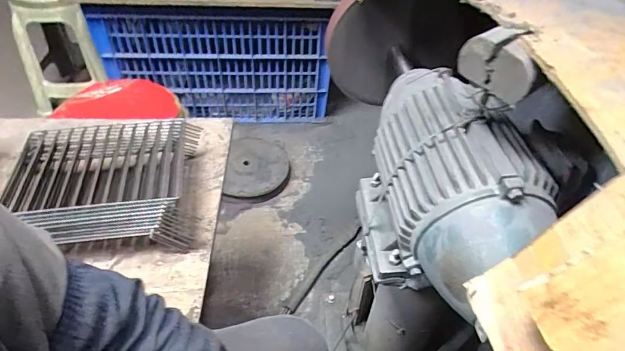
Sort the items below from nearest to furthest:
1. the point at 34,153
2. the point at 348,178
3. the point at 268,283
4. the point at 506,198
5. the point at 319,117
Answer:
the point at 506,198 → the point at 34,153 → the point at 268,283 → the point at 348,178 → the point at 319,117

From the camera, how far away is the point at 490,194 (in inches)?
18.17

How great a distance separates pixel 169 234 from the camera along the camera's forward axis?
59.3 centimetres

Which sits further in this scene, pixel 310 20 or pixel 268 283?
pixel 310 20

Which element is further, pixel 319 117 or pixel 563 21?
pixel 319 117

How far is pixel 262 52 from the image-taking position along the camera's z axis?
1.516 m

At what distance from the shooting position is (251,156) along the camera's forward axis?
4.824 ft

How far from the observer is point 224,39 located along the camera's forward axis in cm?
142.9

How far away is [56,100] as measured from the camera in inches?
62.22

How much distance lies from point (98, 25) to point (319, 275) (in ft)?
3.580

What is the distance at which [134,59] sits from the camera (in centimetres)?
143.3

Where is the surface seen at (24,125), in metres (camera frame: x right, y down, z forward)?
(-0.572, -0.100, 0.812)

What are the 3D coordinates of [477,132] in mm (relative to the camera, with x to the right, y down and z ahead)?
(213, -55, 526)

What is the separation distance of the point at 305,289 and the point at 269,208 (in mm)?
314

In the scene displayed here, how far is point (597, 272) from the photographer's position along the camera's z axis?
257 millimetres

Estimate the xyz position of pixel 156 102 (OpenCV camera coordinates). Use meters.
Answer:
(-0.433, -0.204, 1.138)

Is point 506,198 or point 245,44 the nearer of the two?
point 506,198

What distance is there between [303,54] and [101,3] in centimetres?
69.1

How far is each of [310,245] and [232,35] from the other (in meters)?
0.770

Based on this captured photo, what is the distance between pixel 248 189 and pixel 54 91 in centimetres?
88.9

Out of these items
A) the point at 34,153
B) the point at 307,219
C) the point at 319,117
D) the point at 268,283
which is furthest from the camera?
the point at 319,117

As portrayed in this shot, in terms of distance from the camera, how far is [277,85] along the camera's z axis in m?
1.591

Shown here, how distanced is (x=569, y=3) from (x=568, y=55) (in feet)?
0.528
